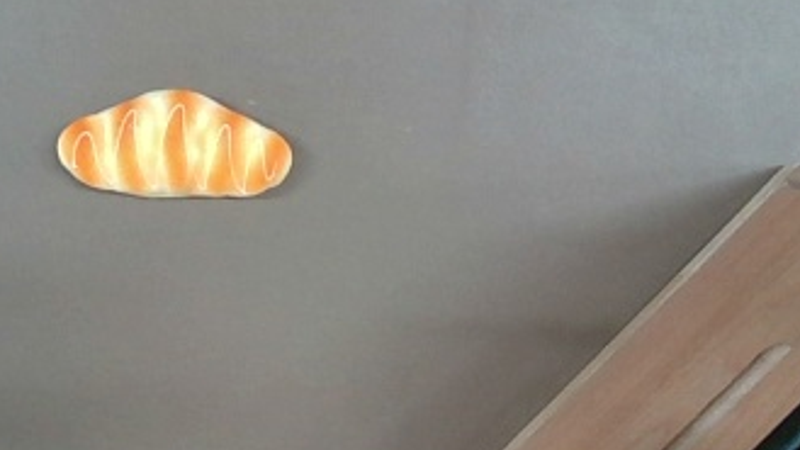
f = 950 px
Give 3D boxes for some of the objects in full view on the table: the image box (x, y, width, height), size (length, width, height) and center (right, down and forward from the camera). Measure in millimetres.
orange croissant: [58, 90, 234, 107], [135, 57, 26], [-132, -49, 554] mm

